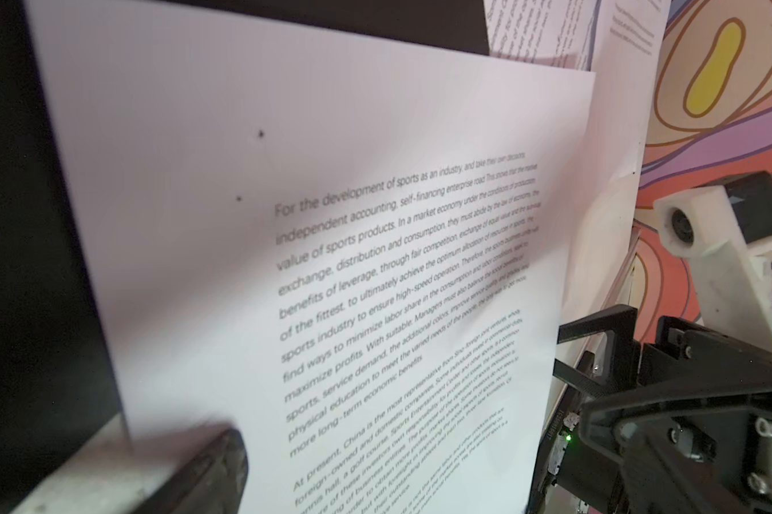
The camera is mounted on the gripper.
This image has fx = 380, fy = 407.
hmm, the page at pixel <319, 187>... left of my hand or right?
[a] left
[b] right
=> [a]
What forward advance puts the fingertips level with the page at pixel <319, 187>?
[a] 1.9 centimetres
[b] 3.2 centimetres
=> [b]
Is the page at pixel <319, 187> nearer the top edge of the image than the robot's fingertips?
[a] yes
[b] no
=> [a]
